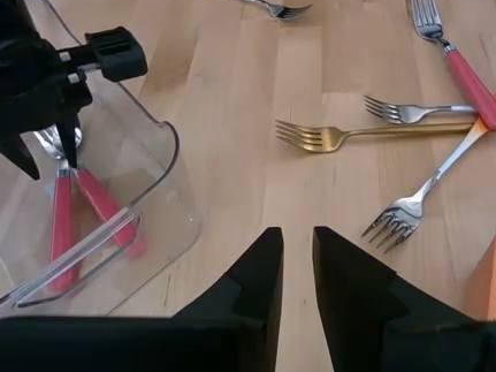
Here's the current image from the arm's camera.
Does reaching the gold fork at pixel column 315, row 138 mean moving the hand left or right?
The gold fork at pixel column 315, row 138? right.

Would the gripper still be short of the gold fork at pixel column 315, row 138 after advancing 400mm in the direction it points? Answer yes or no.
No.

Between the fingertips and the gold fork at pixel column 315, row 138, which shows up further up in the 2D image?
In the 2D image, the gold fork at pixel column 315, row 138 appears further up.

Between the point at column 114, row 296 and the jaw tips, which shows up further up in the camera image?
In the camera image, the jaw tips appear further up.

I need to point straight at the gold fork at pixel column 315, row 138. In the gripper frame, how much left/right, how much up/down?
Move the gripper 37mm to the right and 26mm down.

